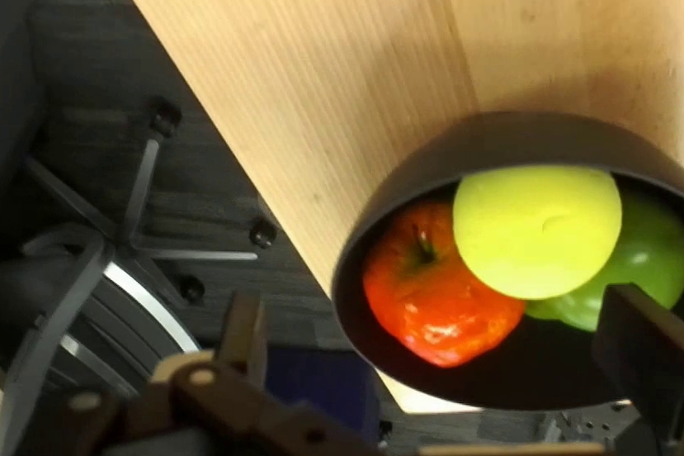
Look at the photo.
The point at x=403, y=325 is 2.9 inches above the table.
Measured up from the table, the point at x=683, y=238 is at 1.6 inches.
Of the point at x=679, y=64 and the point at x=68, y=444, the point at x=679, y=64 is lower.
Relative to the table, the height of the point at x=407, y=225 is 1.6 inches.
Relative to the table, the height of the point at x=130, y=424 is 7.6 inches.
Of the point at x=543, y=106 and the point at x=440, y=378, the point at x=543, y=106 is lower.
